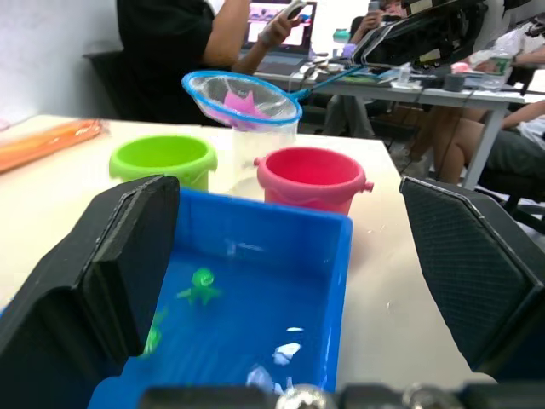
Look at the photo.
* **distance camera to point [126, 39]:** 93 centimeters
